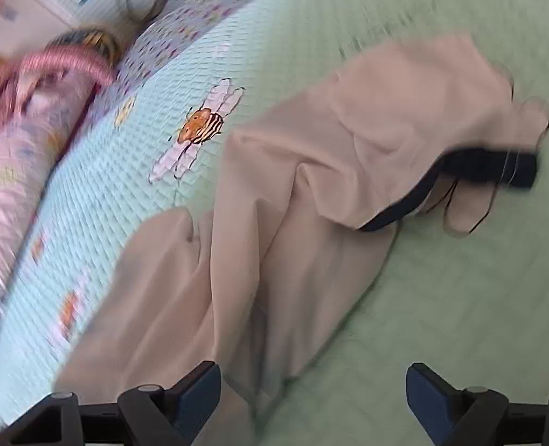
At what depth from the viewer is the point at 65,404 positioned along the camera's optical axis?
78 mm

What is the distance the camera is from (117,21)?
2.258 m

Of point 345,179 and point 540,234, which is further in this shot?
point 345,179

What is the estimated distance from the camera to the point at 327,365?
0.790 feet

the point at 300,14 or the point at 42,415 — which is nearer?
the point at 42,415

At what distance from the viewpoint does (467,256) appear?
0.719ft

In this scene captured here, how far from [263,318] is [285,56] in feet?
1.326

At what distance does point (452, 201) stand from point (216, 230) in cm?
15.4

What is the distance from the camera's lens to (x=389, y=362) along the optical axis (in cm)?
21.5

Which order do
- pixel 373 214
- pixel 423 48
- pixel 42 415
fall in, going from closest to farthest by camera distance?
pixel 42 415
pixel 373 214
pixel 423 48

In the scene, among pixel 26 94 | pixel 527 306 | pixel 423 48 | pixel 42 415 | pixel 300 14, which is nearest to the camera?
pixel 42 415

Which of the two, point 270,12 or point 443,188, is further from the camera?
point 270,12

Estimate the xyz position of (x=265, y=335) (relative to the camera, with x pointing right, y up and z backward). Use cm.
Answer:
(-0.6, -6.9, -24.0)

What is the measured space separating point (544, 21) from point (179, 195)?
1.476ft

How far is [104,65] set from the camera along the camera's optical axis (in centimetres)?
133.3

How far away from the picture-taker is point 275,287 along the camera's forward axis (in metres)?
0.242

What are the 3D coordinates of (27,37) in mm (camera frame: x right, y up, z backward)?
(-1497, 1151, -1880)

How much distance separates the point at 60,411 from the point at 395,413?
0.179 m

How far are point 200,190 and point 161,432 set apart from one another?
0.407m

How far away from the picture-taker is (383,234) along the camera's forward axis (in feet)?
0.832

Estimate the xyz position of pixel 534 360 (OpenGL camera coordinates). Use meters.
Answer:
(0.132, -0.067, -0.163)

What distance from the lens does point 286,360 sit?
0.806ft

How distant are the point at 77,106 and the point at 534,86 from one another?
4.697ft
